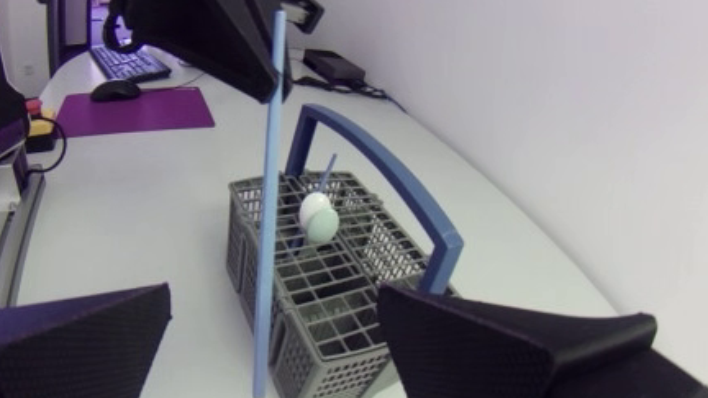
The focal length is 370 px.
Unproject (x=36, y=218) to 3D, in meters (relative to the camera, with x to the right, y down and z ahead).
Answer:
(-0.431, 0.029, 0.376)

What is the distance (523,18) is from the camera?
0.674 metres

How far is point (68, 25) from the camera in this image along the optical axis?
2.885 metres

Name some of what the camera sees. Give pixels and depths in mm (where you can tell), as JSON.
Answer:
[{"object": "basket", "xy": [335, 290], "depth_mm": 292}, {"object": "stick", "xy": [267, 199]}]

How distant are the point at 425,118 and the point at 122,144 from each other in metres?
0.759

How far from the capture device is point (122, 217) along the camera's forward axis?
434 mm

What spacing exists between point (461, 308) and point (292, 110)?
849 millimetres

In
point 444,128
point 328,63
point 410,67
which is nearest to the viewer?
point 444,128

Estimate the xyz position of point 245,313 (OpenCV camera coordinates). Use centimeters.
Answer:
(-11.3, 12.4, 37.2)

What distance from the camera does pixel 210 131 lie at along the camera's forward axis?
693 millimetres

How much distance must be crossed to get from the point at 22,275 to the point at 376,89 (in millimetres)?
1056

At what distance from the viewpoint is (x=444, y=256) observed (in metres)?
0.220

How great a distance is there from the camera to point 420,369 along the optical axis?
8.4 cm

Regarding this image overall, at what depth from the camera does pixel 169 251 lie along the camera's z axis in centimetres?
41.4

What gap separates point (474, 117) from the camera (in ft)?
2.798

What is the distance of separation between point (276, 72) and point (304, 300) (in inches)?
7.67

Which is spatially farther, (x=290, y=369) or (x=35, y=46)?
(x=35, y=46)

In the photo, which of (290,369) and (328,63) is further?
(328,63)
